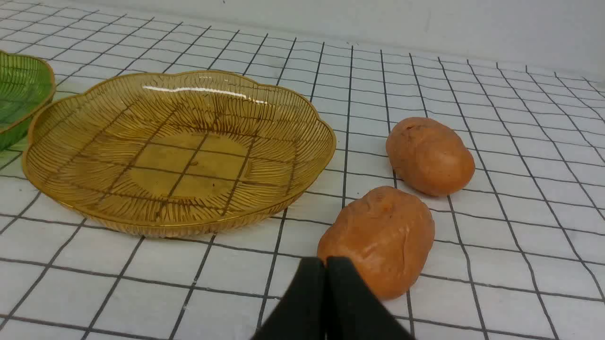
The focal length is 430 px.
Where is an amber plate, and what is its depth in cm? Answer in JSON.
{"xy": [62, 123], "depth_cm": 38.2}
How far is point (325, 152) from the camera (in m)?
0.382
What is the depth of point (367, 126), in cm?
49.6
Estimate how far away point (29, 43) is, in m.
0.581
